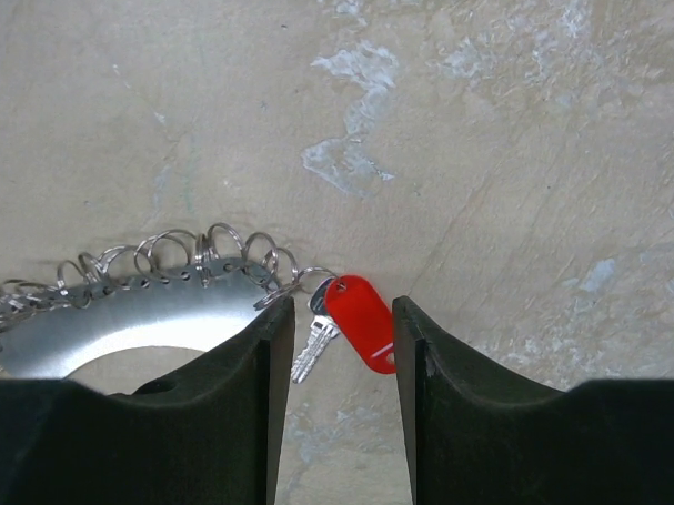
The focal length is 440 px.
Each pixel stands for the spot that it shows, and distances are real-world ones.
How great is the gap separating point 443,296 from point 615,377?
0.081m

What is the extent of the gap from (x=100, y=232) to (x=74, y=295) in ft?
0.114

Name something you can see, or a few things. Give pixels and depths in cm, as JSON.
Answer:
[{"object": "key", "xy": [313, 345], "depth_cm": 19.5}]

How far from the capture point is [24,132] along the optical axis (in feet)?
0.649

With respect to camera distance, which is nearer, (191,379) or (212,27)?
(191,379)

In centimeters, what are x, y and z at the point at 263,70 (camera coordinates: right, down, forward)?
(-3.0, -7.4, 17.8)

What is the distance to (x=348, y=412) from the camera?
0.649 ft

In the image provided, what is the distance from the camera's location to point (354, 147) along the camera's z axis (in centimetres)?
17.8

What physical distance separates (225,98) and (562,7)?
0.440ft

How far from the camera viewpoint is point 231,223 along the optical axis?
0.626 ft

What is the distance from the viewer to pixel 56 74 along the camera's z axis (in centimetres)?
19.1

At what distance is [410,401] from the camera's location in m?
0.108

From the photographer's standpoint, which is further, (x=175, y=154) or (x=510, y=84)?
(x=175, y=154)

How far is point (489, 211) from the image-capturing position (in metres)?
0.175

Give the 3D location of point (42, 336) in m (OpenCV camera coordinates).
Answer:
(-0.145, 0.042, 0.214)

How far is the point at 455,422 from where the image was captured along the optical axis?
63 millimetres

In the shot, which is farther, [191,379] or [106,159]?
[106,159]

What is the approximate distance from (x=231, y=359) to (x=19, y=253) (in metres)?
0.176
